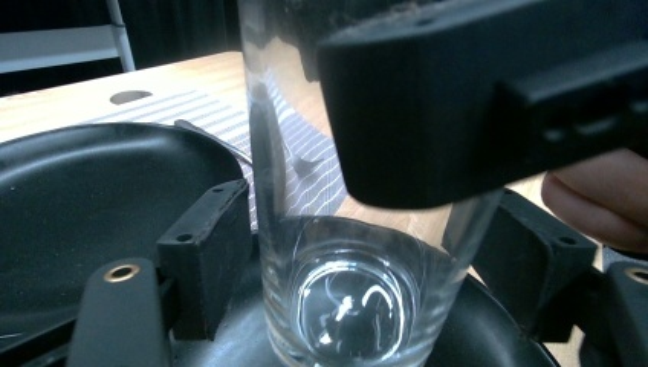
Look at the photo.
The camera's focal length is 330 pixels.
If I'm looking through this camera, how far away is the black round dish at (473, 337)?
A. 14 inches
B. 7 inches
B
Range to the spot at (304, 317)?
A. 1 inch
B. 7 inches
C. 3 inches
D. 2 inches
C
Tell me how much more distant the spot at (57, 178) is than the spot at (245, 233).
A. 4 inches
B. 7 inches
B
